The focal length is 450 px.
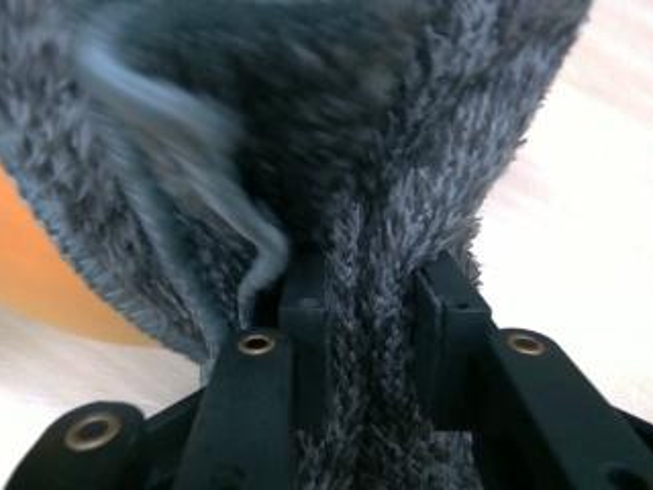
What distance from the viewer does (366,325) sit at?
0.089 meters

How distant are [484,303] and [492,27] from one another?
0.047m

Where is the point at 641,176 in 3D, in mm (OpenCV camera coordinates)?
(146, -32, 203)

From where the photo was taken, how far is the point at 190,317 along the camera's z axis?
3.85 inches

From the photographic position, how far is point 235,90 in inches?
2.95

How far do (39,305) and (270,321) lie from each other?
101mm

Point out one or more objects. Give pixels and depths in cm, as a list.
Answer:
- grey fuzzy cloth (345, 174): 8.7 cm

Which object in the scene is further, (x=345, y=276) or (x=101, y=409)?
(x=345, y=276)

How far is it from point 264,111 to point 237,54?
10mm

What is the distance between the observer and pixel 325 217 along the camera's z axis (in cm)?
9.0

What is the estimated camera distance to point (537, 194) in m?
0.191

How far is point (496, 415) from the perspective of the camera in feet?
0.211

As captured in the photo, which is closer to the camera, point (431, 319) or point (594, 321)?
point (431, 319)

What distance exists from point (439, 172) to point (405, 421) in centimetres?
5.0

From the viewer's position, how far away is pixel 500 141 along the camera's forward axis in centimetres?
8.6

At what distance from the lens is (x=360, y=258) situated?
0.292 feet

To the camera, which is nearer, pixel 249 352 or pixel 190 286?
pixel 249 352

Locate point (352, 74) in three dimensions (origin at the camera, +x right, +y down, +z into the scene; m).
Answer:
(0.004, -0.030, 0.077)
